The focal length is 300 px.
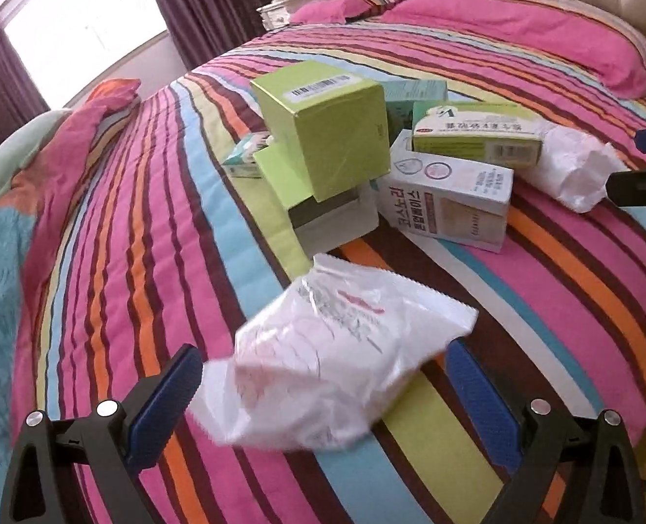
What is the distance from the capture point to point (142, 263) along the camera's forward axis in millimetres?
261

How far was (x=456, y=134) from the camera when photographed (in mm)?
156

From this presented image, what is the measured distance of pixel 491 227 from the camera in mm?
148

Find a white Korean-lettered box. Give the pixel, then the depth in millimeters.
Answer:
[450, 202], 150 millimeters

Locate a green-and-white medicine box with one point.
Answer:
(475,136)

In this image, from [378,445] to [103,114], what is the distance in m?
0.980

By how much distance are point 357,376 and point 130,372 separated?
0.184 m

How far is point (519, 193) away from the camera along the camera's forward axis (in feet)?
0.597

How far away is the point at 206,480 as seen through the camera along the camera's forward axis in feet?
0.424

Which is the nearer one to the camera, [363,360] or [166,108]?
[363,360]

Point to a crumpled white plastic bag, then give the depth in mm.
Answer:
(333, 363), 120 mm

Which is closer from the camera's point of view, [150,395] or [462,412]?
[150,395]

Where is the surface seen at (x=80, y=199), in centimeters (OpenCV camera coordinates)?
(-51.9, -13.6, 47.8)

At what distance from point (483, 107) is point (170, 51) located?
2.808 metres

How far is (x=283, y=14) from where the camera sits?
4.284 feet

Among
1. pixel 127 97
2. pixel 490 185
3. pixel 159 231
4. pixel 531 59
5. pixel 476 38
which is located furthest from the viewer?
pixel 127 97

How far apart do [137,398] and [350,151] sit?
5.52 inches

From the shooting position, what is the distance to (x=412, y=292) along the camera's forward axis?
0.141 m

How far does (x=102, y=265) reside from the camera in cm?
28.9

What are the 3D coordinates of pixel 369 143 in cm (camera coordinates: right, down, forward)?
(2.4, -6.1, 14.5)

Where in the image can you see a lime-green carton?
[323, 133]
